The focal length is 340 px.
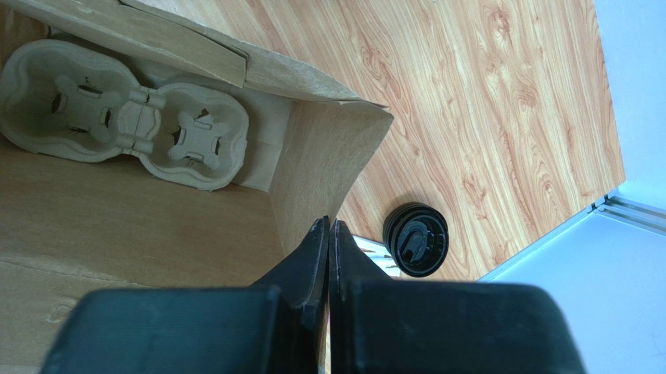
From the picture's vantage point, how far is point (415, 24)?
427 millimetres

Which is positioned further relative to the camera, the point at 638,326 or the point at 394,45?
the point at 638,326

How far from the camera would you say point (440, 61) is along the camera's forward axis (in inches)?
17.66

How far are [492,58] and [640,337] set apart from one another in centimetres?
43.3

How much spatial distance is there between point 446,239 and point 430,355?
46.9cm

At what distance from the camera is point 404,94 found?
0.448m

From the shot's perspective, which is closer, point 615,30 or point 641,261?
point 615,30

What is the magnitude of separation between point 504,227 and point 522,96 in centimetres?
21.0

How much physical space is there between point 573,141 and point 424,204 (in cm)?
28.9

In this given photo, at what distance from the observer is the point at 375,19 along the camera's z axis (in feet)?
1.356

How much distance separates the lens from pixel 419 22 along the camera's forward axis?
42.7 centimetres

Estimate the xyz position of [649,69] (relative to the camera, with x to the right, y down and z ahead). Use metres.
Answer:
(0.450, -0.164, 0.468)

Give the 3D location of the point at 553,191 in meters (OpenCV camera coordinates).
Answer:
(0.378, 0.009, 0.559)

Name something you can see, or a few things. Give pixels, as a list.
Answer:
- pulp cup carrier (125, 112)
- paper bag (140, 211)

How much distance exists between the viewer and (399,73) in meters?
0.439

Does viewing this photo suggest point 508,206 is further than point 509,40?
Yes

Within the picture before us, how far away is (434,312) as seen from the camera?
32mm

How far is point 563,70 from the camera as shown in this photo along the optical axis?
19.70 inches
